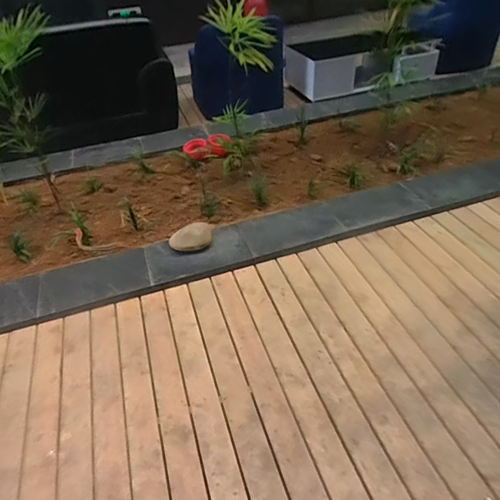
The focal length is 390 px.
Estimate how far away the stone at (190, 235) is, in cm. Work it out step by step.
Endpoints: (168, 240), (212, 235)
Actual size ≈ 21.8 cm
Apparent size = √((212 − 168)² + (240 − 235)²) = 44 px
Depth = focal length × actual size ÷ apparent size = 390 × 21.8 ÷ 44 = 193.2 cm
